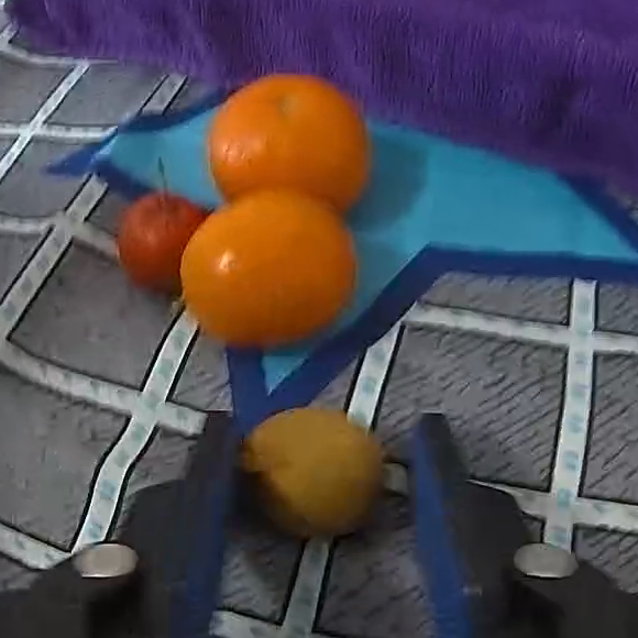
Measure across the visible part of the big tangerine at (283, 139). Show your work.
Physical span ≈ 3.7 cm
Opposite edges: (207, 131), (368, 148)
Span in pixels = √((368 - 207)² + (148 - 131)²) = 162 px
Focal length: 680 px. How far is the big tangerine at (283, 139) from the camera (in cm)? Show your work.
Depth = focal length × physical span / span in pixels = 680 × 3.7 / 162 = 15.5 cm
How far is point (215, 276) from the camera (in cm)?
12.8
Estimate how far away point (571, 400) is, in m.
0.13
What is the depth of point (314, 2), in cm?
17.0
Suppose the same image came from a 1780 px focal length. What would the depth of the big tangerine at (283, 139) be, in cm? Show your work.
Depth = focal length × physical span / span in pixels = 1780 × 3.7 / 162 = 40.7 cm
